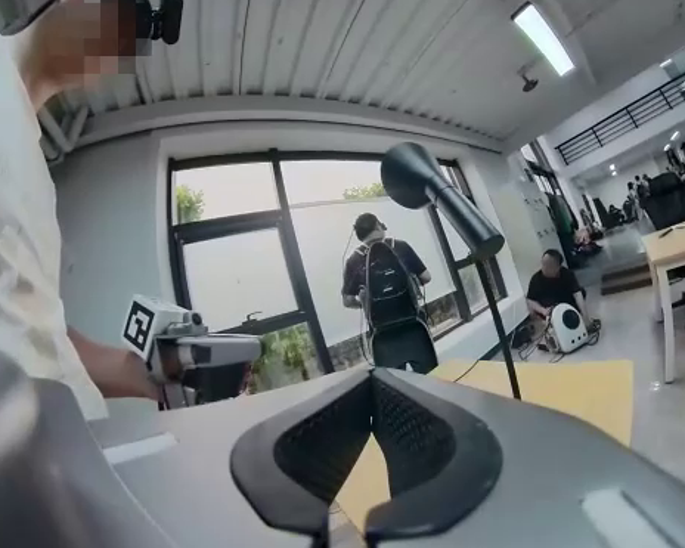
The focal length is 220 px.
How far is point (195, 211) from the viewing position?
66.24 inches

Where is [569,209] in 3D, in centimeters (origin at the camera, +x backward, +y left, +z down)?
(-272.7, -406.9, -114.7)

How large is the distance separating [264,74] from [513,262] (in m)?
3.39

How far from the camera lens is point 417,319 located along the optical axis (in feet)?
3.73

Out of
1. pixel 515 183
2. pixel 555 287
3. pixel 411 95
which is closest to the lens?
pixel 555 287

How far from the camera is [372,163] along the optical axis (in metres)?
2.42

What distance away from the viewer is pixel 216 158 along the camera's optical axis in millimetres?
1791

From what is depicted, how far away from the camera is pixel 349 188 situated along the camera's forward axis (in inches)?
88.33

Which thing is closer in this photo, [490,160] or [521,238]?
[521,238]

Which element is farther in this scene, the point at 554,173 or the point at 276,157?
the point at 554,173

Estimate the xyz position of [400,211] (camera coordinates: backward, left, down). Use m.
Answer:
(-2.378, -0.647, -0.698)

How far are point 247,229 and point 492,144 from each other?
3833 mm

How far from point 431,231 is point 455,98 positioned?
1665mm

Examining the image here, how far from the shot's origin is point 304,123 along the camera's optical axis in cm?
180.2

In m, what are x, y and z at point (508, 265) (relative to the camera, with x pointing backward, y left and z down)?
(-2.488, -2.202, -0.097)

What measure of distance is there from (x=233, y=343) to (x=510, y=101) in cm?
378.2

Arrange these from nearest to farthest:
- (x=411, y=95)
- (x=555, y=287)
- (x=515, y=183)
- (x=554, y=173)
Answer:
(x=555, y=287)
(x=411, y=95)
(x=515, y=183)
(x=554, y=173)

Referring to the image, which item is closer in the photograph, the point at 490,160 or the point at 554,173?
the point at 490,160

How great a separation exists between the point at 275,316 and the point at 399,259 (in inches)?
42.25

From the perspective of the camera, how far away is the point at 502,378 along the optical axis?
1.677 ft

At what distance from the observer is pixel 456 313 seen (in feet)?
7.85

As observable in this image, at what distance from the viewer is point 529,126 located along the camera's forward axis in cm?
246.8

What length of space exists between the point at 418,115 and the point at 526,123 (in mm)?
2215
